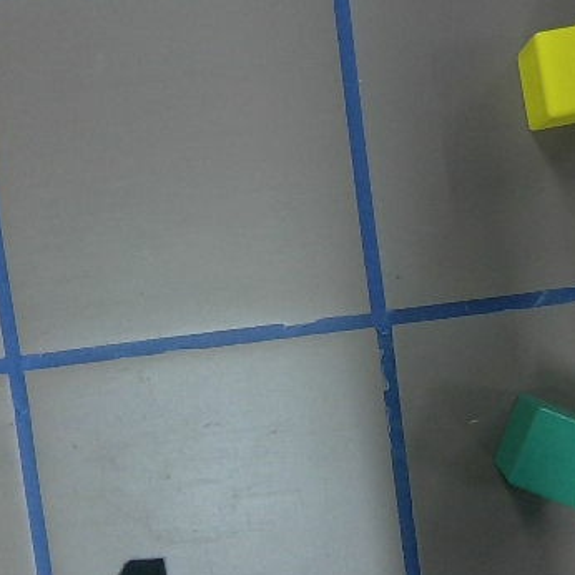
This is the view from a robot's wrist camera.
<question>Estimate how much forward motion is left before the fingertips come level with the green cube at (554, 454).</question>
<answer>~28.6 cm</answer>
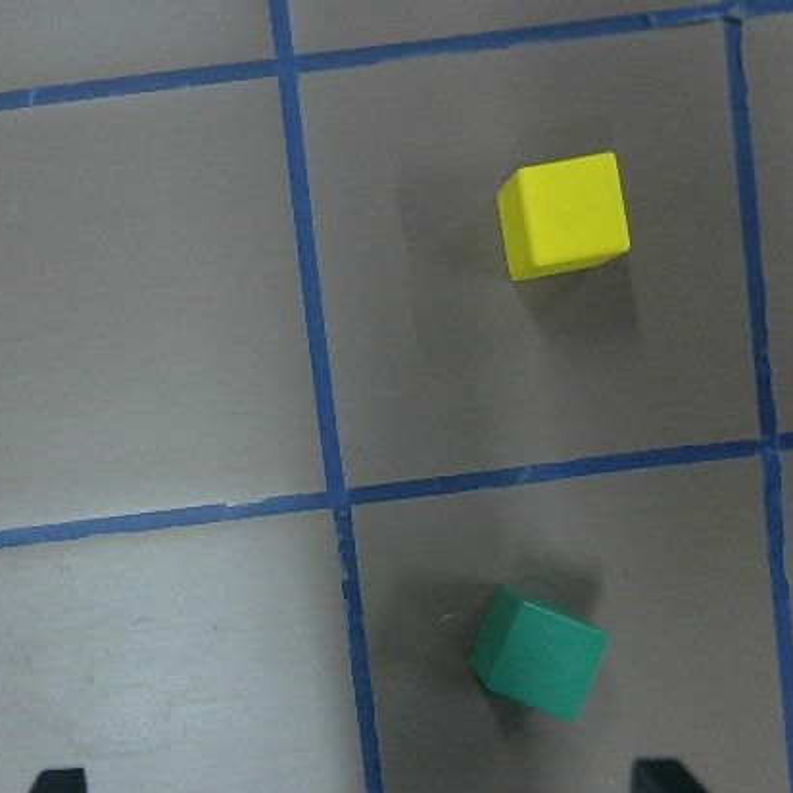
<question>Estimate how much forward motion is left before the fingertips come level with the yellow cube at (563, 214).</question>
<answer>~30.2 cm</answer>
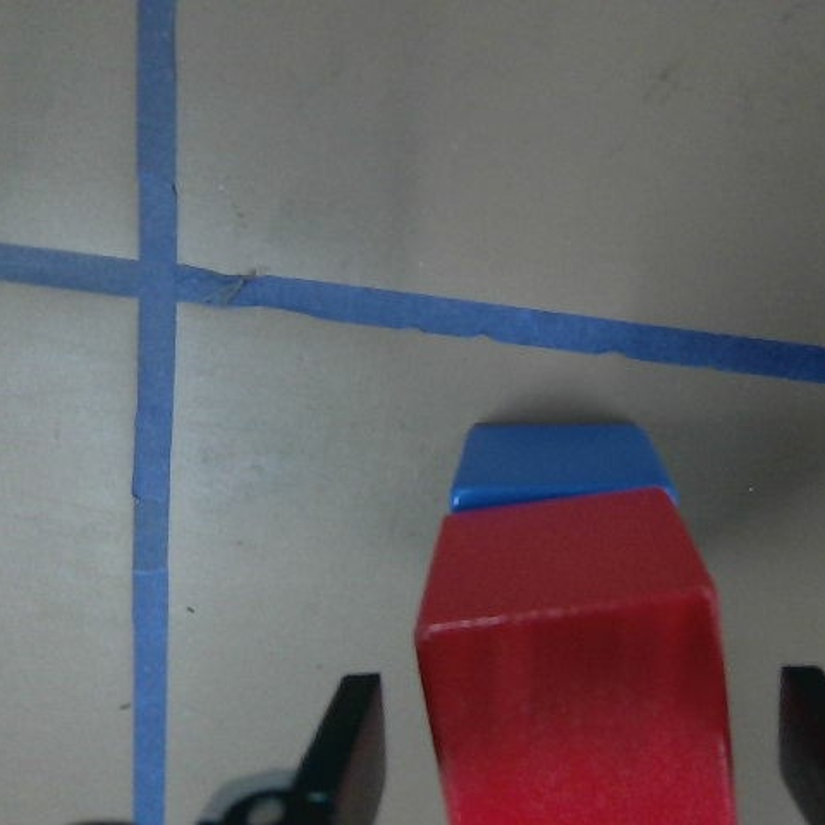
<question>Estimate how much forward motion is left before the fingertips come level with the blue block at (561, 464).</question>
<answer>~3.3 cm</answer>
